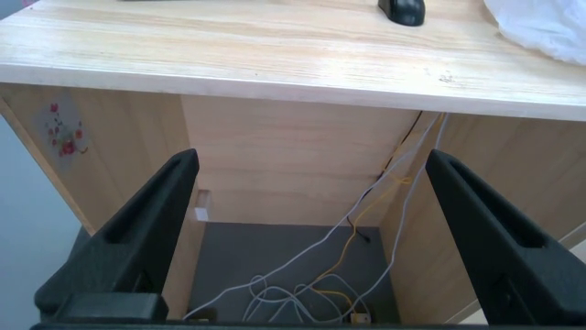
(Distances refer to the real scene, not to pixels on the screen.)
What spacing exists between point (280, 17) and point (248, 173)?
27.60 inches

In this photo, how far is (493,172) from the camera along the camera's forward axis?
0.663 m

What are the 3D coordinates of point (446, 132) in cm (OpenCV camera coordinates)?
(43.4, -10.5, 83.0)

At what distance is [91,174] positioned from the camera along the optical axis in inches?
17.41

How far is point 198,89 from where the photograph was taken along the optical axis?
0.912 ft

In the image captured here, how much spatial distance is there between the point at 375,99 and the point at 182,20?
0.245 m

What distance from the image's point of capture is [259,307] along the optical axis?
1048 mm

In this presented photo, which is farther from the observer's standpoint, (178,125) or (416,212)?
(416,212)

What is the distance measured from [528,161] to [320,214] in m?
0.756

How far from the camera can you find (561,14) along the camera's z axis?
0.340 meters

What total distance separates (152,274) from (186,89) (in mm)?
224

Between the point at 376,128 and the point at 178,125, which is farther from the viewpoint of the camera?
the point at 376,128

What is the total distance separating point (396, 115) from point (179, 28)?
0.677 m

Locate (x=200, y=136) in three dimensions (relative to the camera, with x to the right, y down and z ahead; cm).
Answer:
(-27.2, -10.3, 90.2)

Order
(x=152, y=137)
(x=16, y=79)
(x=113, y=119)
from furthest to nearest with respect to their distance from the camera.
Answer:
(x=152, y=137)
(x=113, y=119)
(x=16, y=79)

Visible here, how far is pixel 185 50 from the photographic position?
307 mm

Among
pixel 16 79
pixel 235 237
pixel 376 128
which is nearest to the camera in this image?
pixel 16 79

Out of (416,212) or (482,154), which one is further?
(416,212)

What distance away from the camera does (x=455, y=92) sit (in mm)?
294

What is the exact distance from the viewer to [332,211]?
1200mm

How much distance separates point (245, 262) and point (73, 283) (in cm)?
113.5

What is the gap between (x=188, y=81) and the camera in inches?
10.77

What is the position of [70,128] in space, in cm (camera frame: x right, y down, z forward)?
(-28.8, -5.4, 38.9)
